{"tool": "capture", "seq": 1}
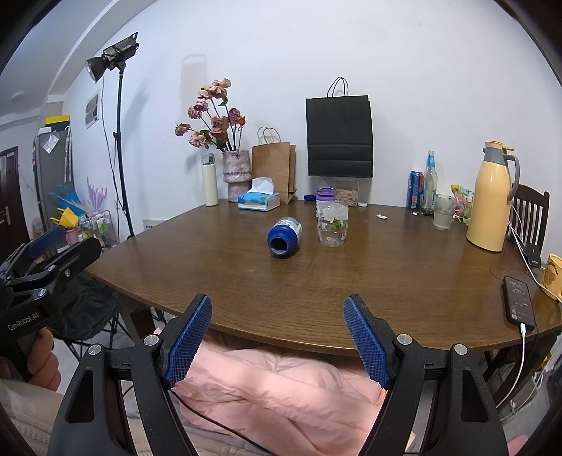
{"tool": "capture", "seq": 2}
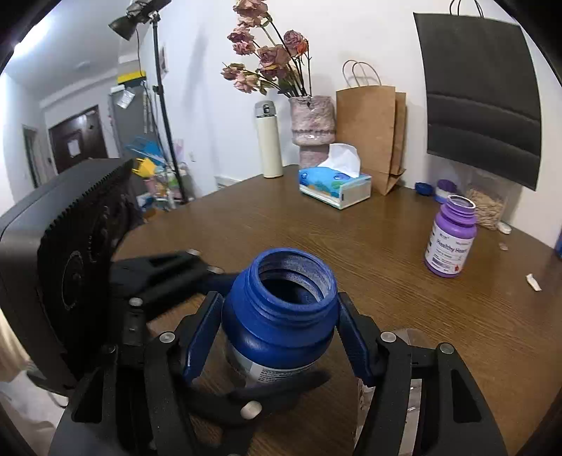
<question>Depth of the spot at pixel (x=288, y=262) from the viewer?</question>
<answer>The distance between the camera and the spot at pixel (x=288, y=262) comes out to 12.1 cm.</answer>
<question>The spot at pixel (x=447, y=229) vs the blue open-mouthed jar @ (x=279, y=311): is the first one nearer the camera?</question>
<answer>No</answer>
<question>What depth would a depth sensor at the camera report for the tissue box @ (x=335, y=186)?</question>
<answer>The distance between the camera and the tissue box @ (x=335, y=186) comes out to 39.5 cm.</answer>
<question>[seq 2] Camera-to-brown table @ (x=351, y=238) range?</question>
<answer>The range from the camera to the brown table @ (x=351, y=238) is 32.6 cm.</answer>
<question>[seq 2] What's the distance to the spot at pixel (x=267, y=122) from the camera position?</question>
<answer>Looking through the camera, the spot at pixel (x=267, y=122) is about 54.6 cm away.</answer>
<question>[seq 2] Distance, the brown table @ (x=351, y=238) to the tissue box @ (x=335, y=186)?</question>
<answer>The distance from the brown table @ (x=351, y=238) to the tissue box @ (x=335, y=186) is 12.3 cm.</answer>
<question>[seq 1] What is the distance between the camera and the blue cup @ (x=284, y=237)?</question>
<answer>From the lens, the blue cup @ (x=284, y=237) is about 41.6 cm away.</answer>
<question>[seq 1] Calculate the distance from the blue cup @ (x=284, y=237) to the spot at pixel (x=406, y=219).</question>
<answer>Taking depth into account, the blue cup @ (x=284, y=237) and the spot at pixel (x=406, y=219) are 51.5 cm apart.</answer>
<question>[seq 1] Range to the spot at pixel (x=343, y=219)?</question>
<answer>From where the picture was taken, the spot at pixel (x=343, y=219) is about 45.0 cm away.</answer>
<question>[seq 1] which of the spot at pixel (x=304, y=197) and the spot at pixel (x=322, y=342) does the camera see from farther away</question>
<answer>Of the spot at pixel (x=304, y=197) and the spot at pixel (x=322, y=342), the one farther from the camera is the spot at pixel (x=304, y=197).</answer>
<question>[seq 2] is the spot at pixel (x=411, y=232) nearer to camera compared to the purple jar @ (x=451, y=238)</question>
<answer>No</answer>
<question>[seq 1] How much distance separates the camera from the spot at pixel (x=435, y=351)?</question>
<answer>Measured from the camera, the spot at pixel (x=435, y=351) is 6.3 cm away.</answer>
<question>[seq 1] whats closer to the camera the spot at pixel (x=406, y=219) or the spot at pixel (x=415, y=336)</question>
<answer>In the comparison between the spot at pixel (x=406, y=219) and the spot at pixel (x=415, y=336), the closer to the camera is the spot at pixel (x=415, y=336).</answer>
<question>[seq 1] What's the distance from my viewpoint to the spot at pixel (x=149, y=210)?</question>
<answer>Measured from the camera, the spot at pixel (x=149, y=210) is 135.3 cm away.</answer>
